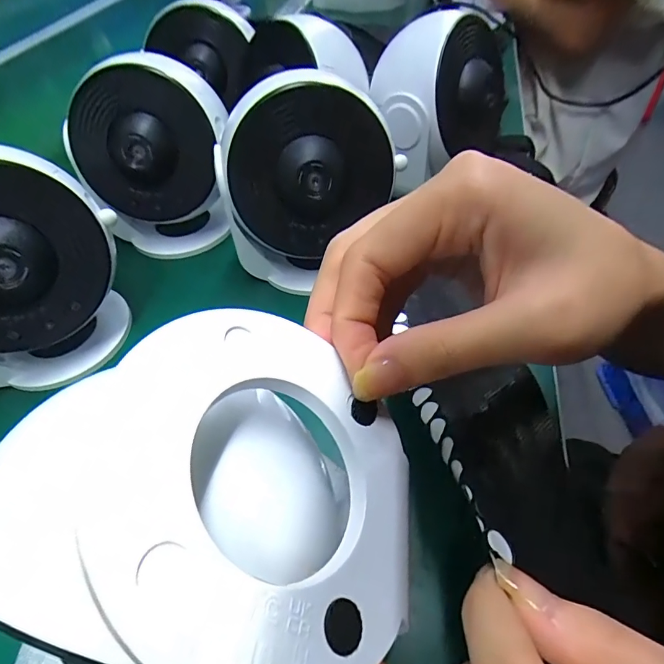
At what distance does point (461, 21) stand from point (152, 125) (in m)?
0.220

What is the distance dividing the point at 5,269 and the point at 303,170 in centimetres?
15.9

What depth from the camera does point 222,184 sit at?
0.865 feet

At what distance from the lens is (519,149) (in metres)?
0.420

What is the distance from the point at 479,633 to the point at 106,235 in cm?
25.0

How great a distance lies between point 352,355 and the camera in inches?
4.95

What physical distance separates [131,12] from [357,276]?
1.251 metres

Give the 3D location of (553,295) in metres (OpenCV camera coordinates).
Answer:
(0.056, -0.009, 0.112)

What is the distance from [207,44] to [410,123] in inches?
7.65

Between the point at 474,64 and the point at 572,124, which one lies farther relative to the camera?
the point at 572,124

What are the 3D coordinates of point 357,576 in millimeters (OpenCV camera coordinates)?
(6, 55, 101)

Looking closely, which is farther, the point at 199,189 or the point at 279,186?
the point at 199,189

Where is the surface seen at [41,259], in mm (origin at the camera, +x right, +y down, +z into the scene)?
(-150, -38, 230)

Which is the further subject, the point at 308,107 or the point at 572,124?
the point at 572,124

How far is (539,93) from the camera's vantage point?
2.234ft

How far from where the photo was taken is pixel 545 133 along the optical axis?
73.8cm

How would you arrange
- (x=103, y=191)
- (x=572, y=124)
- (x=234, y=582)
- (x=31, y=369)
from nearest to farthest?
(x=234, y=582) < (x=31, y=369) < (x=103, y=191) < (x=572, y=124)

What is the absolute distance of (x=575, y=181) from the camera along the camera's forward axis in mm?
776

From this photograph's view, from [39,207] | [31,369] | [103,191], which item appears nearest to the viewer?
[39,207]

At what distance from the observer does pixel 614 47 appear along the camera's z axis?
0.655m

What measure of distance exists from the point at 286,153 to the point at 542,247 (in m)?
0.176

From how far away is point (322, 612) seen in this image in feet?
0.299

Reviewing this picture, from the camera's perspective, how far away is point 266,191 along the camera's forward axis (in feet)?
0.859
